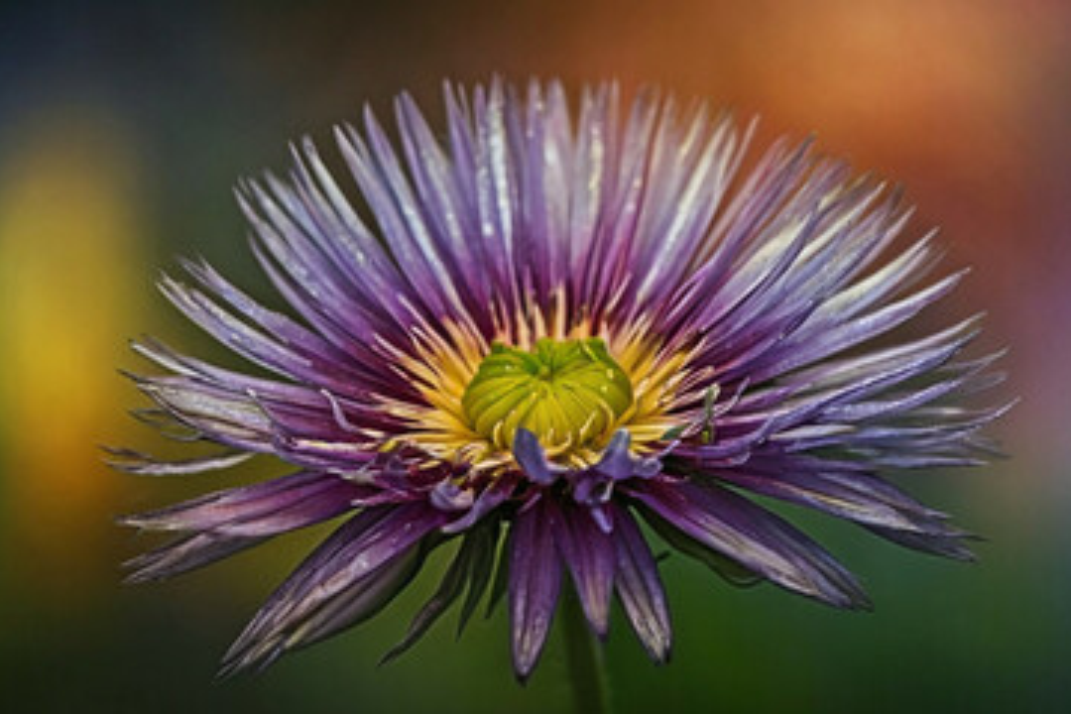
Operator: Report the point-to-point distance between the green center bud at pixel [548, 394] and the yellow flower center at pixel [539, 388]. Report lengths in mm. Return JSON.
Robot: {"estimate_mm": 1}
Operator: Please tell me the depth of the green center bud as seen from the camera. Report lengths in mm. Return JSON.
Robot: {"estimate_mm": 189}
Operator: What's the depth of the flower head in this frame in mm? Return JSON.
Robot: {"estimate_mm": 191}
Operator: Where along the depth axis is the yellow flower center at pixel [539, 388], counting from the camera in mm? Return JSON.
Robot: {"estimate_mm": 190}
